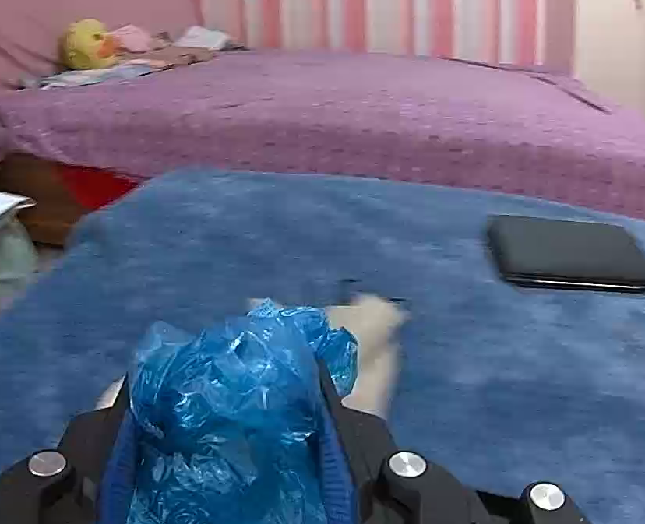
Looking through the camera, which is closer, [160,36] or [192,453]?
[192,453]

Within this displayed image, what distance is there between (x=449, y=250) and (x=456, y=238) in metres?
0.020

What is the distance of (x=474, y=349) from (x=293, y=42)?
112.78 inches

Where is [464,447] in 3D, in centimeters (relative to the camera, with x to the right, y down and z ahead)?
(7.4, 9.0, 22.0)

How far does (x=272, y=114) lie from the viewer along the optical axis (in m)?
1.025

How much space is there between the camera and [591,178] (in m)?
0.901

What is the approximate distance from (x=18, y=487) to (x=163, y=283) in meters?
0.270

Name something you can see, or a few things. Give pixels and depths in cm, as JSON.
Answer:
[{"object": "crumpled blue plastic bag", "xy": [226, 423], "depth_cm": 9.2}, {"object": "blue blanket", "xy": [498, 385], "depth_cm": 25.8}]

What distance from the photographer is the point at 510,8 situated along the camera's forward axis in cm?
241.9

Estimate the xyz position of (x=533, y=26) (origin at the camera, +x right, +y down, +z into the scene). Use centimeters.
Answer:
(132.7, -136.4, 244.0)

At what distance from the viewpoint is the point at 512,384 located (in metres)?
0.259

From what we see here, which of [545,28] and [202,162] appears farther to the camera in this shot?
[545,28]

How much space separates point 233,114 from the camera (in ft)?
3.390

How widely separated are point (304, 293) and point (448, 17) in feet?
9.039

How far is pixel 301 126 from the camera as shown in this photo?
99.1cm

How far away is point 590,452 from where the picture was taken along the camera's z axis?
8.31 inches

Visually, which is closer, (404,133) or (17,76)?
(404,133)

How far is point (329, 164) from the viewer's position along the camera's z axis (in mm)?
1010
